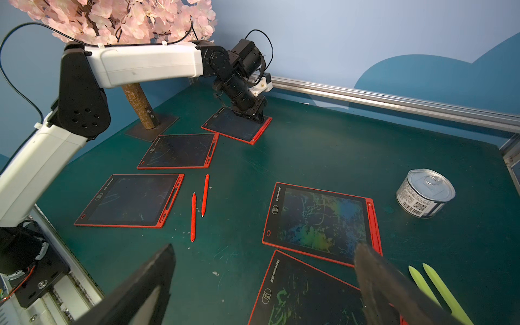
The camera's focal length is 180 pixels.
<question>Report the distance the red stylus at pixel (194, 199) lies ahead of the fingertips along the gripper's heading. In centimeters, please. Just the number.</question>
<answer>29.8</answer>
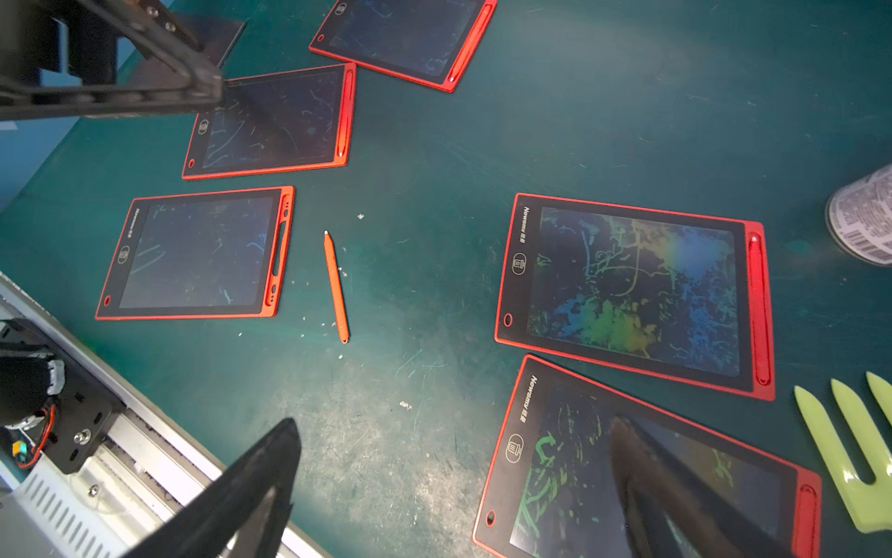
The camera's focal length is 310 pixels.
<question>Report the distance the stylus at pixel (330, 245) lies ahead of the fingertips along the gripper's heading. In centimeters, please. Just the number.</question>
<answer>25.4</answer>
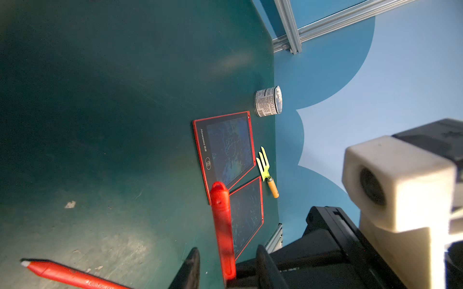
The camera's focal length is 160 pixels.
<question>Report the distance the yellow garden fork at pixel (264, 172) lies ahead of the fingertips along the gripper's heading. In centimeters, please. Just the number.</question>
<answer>37.7</answer>
